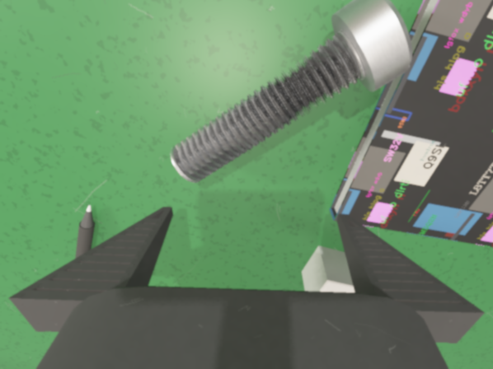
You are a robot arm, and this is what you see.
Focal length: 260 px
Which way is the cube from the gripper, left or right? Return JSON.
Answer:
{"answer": "right"}
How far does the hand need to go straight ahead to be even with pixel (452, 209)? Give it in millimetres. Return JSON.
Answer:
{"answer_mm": 12}
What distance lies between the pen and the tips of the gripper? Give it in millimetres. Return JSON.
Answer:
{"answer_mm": 102}
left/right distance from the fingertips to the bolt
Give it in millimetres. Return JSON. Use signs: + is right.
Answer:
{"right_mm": 33}
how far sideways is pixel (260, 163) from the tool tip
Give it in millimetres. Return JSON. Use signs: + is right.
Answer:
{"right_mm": 2}
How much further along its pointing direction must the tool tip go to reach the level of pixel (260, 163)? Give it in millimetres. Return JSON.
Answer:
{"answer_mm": 22}
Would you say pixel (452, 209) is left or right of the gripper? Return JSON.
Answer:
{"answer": "right"}
